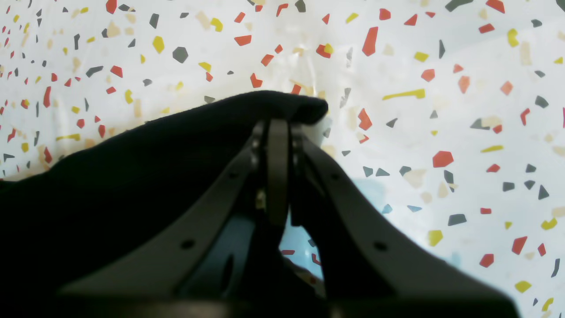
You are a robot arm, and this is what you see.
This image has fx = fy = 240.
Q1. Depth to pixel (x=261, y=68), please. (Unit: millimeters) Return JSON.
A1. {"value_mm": 201}

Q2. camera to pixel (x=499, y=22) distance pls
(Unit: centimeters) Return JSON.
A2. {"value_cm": 16.6}

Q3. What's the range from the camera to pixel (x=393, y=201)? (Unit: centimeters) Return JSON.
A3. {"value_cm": 18.5}

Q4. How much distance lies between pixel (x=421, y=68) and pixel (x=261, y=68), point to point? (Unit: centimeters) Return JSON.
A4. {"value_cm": 12.2}

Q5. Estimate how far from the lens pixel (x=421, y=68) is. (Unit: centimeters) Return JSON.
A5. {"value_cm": 17.7}

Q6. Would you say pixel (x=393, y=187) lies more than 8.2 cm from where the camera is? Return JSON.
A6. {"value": true}

